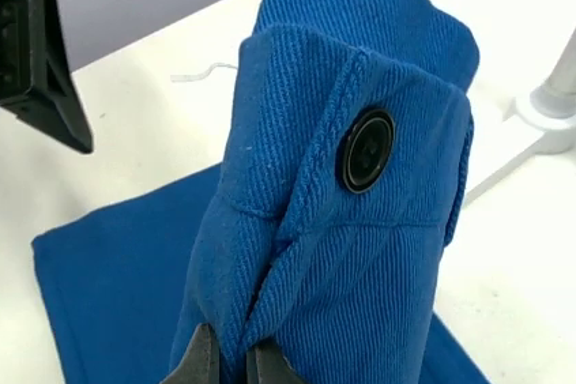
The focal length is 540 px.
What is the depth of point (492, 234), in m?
0.390
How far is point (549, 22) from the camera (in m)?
0.521
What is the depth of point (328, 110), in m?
0.119
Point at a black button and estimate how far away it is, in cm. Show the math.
Position in the image: (364, 151)
Edges: (346, 189), (385, 111)
Apparent span = √((385 - 346)² + (189 - 111)²) = 87 px
Actual span ≈ 2.0 cm
Depth = focal length · actual span / apparent span = 540 · 2.0 / 87 = 12.4 cm
